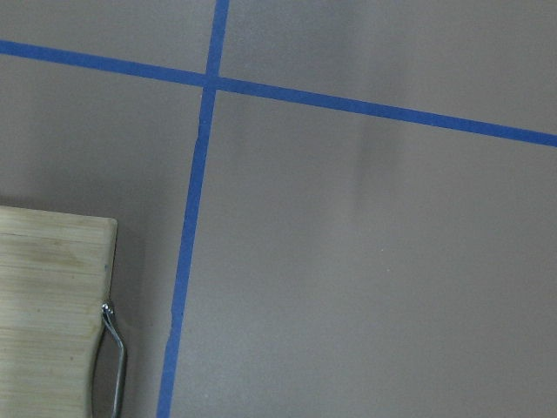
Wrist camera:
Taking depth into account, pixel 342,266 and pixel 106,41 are 25.6 cm apart.
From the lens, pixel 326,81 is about 32.7 cm away.
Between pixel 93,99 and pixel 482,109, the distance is 31.7 cm.
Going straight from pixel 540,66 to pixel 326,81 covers 18.9 cm.
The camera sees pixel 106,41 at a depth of 30.8 cm.
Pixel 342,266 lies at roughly 33.1 cm from the camera.
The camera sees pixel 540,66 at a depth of 34.7 cm.
